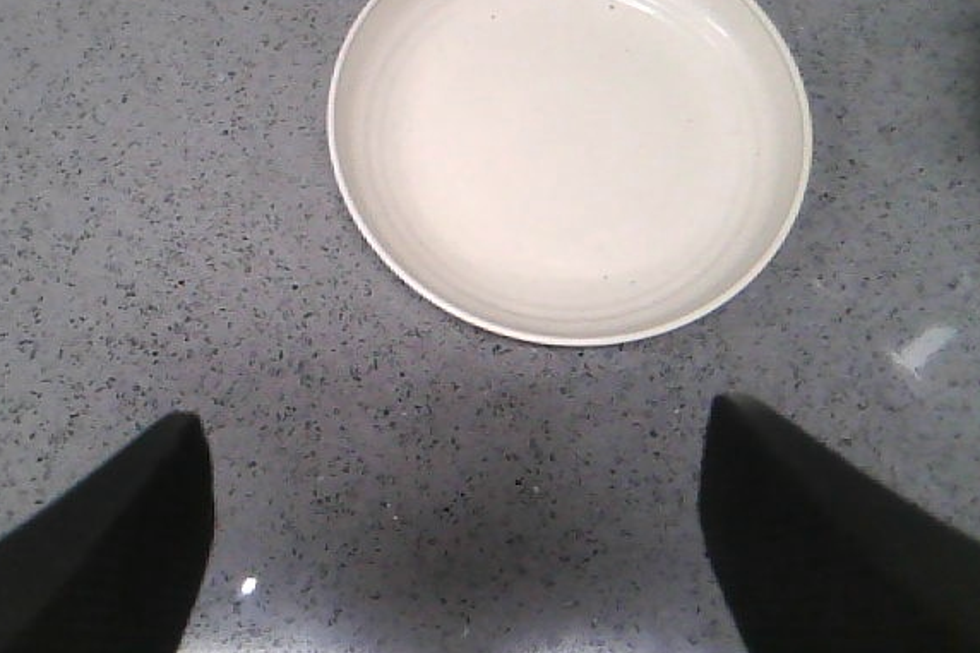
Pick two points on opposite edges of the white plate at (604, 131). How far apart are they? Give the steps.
Actual span ≈ 19.2 cm
Endpoints: (329, 131), (809, 131)
Span in pixels = 809 − 329 = 480 px
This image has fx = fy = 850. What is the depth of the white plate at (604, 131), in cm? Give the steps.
Distance = focal length × actual span ÷ span in pixels = 850 × 19.2 ÷ 480 = 34.0 cm
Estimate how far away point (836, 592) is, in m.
0.085
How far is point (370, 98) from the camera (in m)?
0.360
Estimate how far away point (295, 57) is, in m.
0.387
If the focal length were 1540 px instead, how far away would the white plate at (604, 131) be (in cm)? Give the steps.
Distance = focal length × actual span ÷ span in pixels = 1540 × 19.2 ÷ 480 = 61.6 cm
